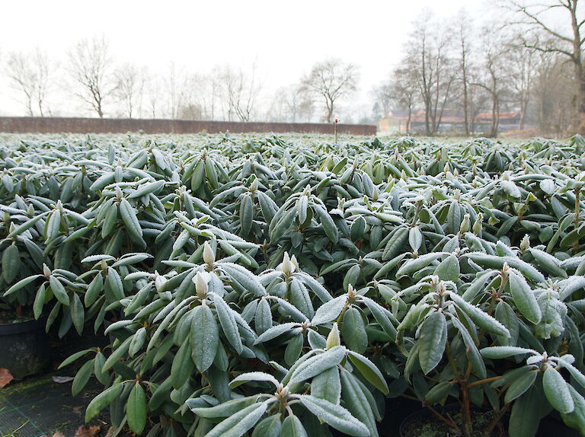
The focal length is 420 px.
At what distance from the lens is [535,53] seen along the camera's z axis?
22.7 metres

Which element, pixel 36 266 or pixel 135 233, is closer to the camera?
pixel 135 233

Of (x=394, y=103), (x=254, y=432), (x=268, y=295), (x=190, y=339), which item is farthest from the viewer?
(x=394, y=103)

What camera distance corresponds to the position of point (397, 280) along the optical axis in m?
1.49

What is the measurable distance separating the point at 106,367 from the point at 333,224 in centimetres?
93

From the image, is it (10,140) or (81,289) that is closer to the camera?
(81,289)

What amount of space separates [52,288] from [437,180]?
188 cm

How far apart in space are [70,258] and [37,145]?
318cm

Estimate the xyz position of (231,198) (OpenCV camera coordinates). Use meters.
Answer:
(-0.35, -0.12, 2.41)

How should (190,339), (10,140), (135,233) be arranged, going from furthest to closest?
(10,140)
(135,233)
(190,339)

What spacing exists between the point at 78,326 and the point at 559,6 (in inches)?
999

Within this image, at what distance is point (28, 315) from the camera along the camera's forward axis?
247cm

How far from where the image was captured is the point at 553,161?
3150mm

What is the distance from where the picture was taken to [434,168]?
10.0 feet

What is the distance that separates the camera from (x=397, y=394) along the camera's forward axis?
48.7 inches

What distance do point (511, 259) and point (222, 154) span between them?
281 cm

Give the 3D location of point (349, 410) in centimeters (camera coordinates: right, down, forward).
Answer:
(11, 37, 81)

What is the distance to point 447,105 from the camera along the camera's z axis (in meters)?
33.9

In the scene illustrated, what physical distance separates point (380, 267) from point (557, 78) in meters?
30.0

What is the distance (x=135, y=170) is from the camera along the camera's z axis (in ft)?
6.94

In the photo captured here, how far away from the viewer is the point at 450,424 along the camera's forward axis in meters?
1.19

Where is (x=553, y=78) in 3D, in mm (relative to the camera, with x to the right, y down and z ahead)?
(16351, -8808, 26406)

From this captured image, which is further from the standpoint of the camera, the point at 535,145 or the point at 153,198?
the point at 535,145
